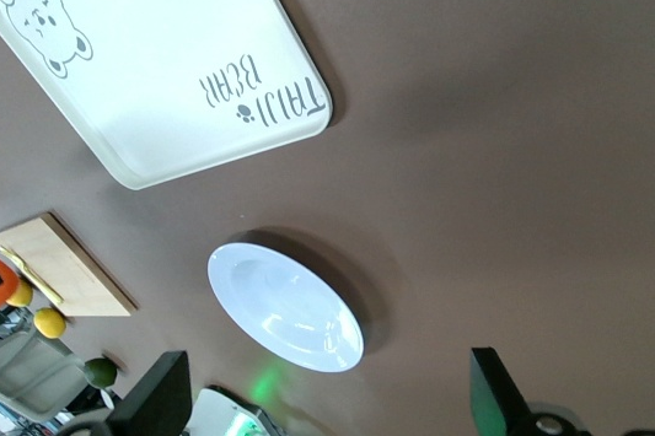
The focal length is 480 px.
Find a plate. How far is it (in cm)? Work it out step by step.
Location: (277, 300)
Edges: (216, 251), (357, 364)
Apparent span = sqrt((357 - 216)^2 + (364 - 251)^2) = 181 px
True span ≈ 21.7 cm
Depth = focal length * true span / apparent span = 480 * 21.7 / 181 = 57.5 cm
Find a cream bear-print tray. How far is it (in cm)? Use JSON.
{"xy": [134, 1], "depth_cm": 43.3}
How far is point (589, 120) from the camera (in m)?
0.32
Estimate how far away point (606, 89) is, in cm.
29.9
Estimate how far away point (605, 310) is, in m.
0.40
